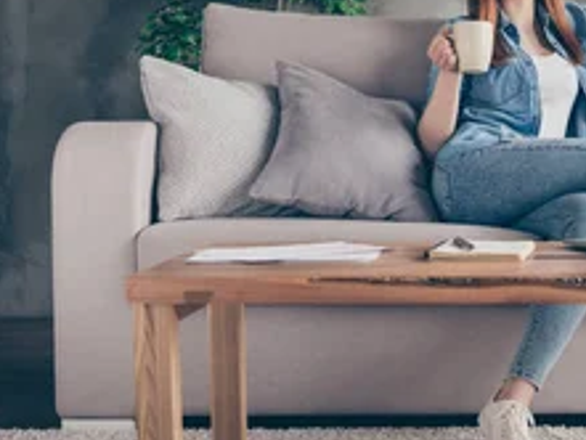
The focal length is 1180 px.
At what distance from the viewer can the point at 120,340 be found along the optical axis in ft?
8.00

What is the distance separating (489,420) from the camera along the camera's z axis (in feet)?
6.70

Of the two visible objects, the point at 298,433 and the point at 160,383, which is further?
the point at 298,433

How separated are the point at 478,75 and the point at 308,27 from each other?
56 centimetres

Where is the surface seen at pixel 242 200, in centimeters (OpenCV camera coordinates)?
(-11, -4, 261)

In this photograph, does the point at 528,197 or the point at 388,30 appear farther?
the point at 388,30

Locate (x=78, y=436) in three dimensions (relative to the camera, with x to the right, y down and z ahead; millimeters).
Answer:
(-411, 422, 2420)

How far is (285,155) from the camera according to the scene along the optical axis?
2593 mm

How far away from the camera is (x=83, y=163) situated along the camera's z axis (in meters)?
2.46

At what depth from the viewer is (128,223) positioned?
2.44 meters

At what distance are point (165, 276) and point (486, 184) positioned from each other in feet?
2.92

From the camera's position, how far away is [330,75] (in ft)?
9.40

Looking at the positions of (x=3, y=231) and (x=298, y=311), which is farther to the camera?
(x=3, y=231)

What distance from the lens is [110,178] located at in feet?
8.03

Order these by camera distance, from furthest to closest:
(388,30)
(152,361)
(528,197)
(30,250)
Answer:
(30,250)
(388,30)
(528,197)
(152,361)

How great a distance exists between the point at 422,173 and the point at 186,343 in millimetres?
630

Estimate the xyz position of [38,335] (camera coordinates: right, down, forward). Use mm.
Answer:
(-781, 359, 3884)

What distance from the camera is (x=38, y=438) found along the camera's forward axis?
2.40m

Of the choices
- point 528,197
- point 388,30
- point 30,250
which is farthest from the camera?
point 30,250

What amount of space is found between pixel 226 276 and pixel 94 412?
0.93 m

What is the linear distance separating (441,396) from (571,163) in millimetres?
531

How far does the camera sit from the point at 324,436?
2325 mm

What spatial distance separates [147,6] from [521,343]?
250 centimetres
